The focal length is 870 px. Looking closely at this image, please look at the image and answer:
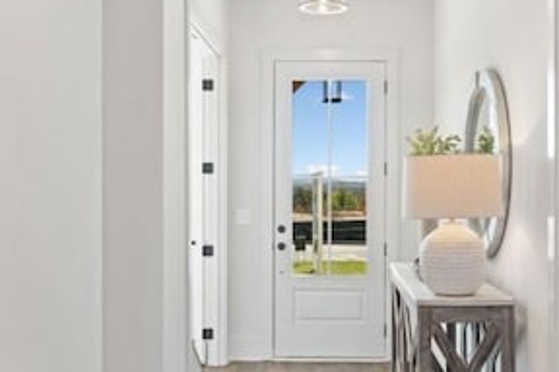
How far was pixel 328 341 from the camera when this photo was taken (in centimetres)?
628

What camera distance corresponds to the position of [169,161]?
4.02 metres

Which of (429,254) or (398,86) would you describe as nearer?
(429,254)

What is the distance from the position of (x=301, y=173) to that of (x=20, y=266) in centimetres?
430

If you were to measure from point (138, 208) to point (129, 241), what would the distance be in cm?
15

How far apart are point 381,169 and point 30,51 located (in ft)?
14.2

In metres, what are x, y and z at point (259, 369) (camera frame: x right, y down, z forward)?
(-0.14, 1.27, 5.97)

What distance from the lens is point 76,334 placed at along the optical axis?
2537mm

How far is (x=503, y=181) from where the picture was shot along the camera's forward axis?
361 centimetres

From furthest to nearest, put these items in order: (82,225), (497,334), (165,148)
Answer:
1. (165,148)
2. (497,334)
3. (82,225)

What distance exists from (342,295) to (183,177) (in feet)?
7.50

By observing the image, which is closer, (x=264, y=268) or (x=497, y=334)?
(x=497, y=334)

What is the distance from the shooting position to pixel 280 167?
20.7 ft

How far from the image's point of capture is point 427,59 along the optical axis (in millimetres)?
6292

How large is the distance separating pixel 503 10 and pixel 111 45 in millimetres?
1712

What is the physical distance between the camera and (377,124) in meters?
6.28

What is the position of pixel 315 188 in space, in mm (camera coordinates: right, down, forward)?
(264, 22, 6285)

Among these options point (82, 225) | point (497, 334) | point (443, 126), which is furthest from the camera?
point (443, 126)

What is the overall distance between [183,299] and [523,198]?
184 centimetres

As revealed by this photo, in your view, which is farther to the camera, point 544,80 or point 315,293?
point 315,293

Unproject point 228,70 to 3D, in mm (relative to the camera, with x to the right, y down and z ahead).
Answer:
(-365, -830, 6290)

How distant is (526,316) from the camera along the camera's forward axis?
324cm

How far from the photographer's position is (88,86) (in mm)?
2683
